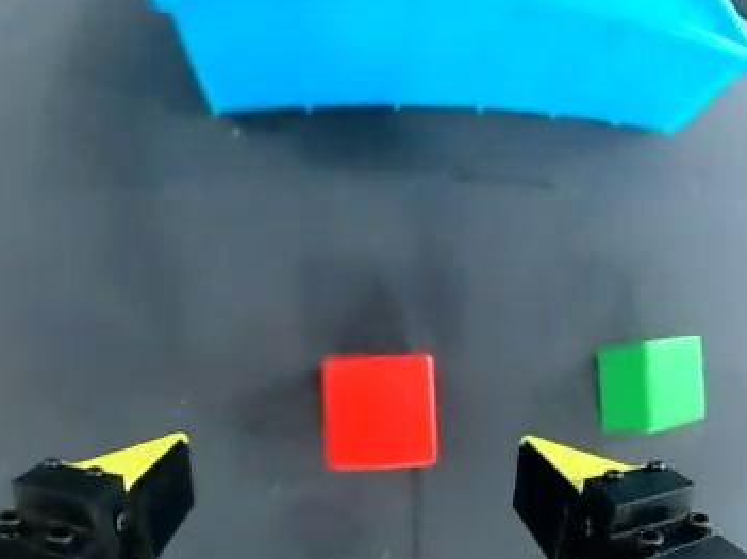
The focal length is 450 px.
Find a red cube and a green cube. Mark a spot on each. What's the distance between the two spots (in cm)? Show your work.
Red cube: at (379, 396), depth ≈ 11.5 cm
Green cube: at (648, 379), depth ≈ 12.0 cm
Offset across the image ≈ 8.8 cm
Depth offset = 12.0 - 11.5 = 0.5 cm
Total distance = sqrt(offset across the image^2 + depth offset^2) = sqrt(8.8^2 + 0.5^2) = 8.8 cm
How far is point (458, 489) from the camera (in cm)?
13.5
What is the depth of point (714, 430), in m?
0.143
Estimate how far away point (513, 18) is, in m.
0.116
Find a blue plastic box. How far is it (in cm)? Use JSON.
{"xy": [313, 7], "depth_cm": 11.4}
